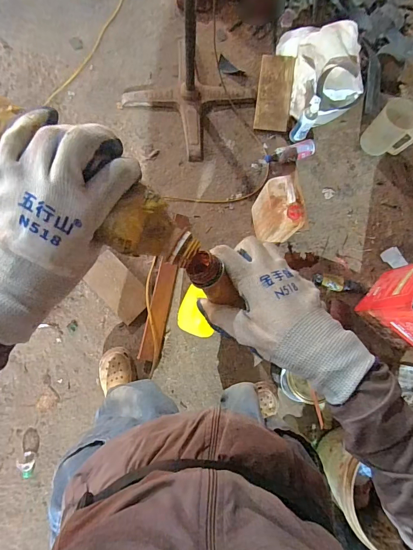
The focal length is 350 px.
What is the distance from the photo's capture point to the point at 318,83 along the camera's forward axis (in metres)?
1.39

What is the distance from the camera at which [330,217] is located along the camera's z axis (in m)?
1.42

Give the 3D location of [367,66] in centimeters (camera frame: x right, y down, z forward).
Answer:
(65.9, -85.5, 144.4)

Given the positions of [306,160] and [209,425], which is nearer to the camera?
[209,425]

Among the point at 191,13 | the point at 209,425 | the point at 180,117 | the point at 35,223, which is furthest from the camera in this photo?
the point at 180,117

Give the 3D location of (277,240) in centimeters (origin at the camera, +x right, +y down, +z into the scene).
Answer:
(25.1, -12.4, 125.2)

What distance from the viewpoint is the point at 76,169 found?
230 mm

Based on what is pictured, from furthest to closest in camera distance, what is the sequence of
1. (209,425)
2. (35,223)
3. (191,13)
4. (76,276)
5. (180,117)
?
(180,117), (191,13), (209,425), (76,276), (35,223)

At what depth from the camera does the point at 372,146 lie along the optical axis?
1.41 m

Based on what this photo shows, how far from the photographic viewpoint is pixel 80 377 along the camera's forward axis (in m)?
1.24

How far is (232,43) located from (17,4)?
972mm

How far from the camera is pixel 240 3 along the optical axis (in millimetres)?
1517

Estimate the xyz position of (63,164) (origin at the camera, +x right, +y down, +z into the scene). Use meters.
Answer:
(-0.093, -0.071, 0.228)

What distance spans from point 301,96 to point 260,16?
1.496 ft

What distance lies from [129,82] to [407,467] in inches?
62.92

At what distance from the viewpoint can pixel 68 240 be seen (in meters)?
0.24

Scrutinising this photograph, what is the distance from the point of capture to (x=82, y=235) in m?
0.24

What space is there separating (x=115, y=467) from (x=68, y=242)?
268 millimetres

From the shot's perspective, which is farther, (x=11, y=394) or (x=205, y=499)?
(x=11, y=394)

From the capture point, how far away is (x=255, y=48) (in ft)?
4.91

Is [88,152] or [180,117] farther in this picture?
[180,117]

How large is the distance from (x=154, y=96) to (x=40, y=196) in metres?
1.39

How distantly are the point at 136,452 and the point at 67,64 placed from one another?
1614 mm
